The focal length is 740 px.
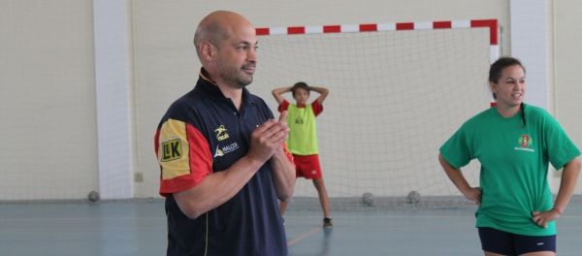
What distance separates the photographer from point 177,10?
12664 mm

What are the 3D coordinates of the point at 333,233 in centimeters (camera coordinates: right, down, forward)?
(49, 121, 852)

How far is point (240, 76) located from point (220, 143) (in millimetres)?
228

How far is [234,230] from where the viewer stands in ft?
7.84

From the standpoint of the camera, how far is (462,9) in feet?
39.0

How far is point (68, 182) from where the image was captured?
13.1m

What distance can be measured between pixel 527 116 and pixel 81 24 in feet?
34.4

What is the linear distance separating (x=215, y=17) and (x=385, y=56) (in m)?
9.91

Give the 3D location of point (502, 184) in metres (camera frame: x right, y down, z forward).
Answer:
(1.09, 0.29, 3.82)

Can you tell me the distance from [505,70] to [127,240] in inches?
218

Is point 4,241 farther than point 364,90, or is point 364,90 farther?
point 364,90

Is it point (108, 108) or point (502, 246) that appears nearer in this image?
point (502, 246)

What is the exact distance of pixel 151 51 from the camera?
41.9 ft

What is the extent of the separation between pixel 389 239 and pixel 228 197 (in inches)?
234

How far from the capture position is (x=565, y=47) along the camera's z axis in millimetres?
11578

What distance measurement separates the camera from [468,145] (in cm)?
405

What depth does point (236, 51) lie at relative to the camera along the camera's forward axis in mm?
2395

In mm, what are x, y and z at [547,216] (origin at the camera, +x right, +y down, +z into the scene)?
(1280, 443, 3699)

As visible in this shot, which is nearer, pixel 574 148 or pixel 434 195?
pixel 574 148

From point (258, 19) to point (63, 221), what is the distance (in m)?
4.60

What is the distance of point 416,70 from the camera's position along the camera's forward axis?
39.5 feet

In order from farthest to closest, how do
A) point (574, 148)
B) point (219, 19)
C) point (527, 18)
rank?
point (527, 18) → point (574, 148) → point (219, 19)

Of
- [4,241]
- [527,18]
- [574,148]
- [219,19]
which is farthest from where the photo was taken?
[527,18]
